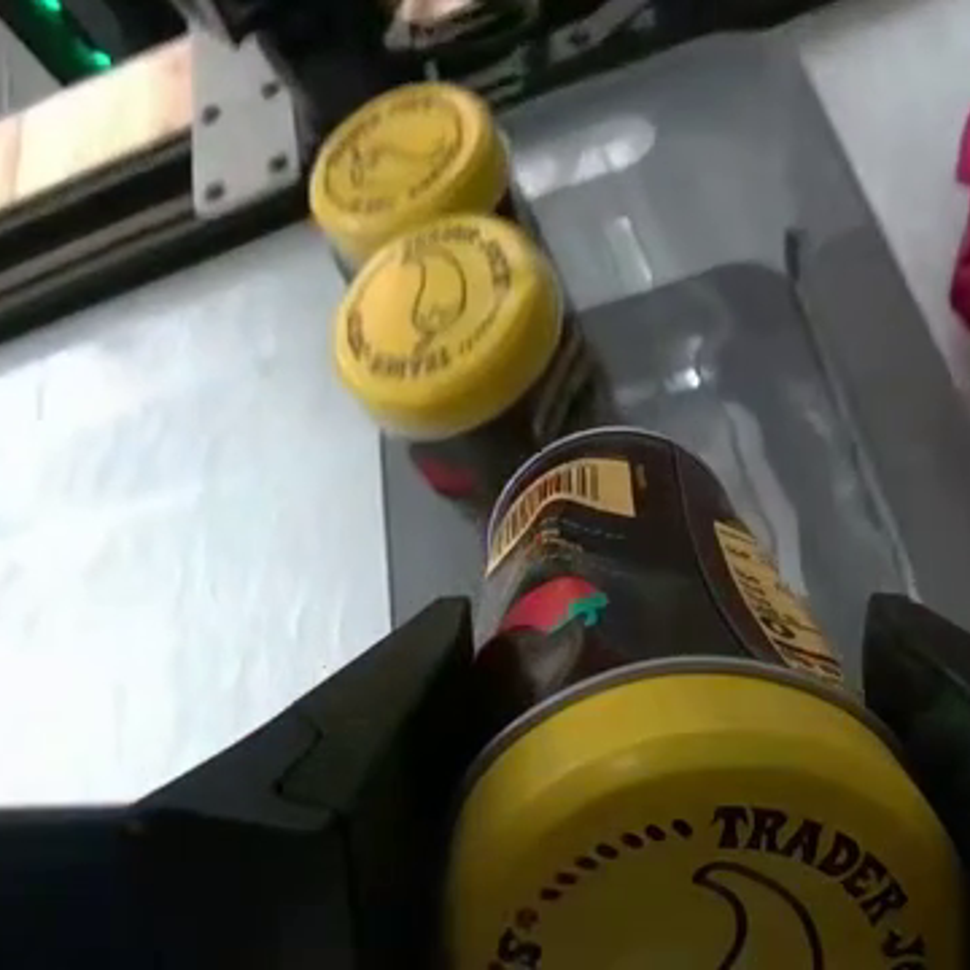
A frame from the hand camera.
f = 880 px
(1) Which way should the yellow-lidded amber jar at column 639, row 577 slide to get farther from the centre of the photo, right or left?
Solution: right
(2) If the arm reached for the image centre instead of the grey tray at column 922, row 526, which way would it need to shift to reach the grey tray at column 922, row 526, right or left?
Solution: right
(3) Ignoring the half of the frame that the yellow lid at column 699, row 823 is in, which half remains to look at, right or left?
Solution: left
